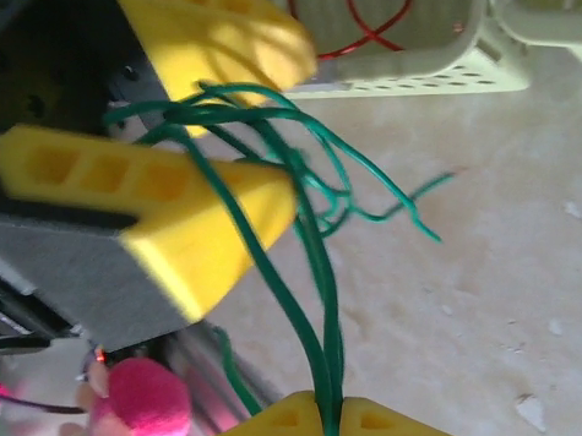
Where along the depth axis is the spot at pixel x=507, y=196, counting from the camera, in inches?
9.2
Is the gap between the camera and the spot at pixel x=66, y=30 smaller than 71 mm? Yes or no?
no
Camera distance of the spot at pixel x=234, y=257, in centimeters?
11.0
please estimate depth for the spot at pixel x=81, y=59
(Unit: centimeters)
16.8
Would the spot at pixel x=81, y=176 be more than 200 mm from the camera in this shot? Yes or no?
no
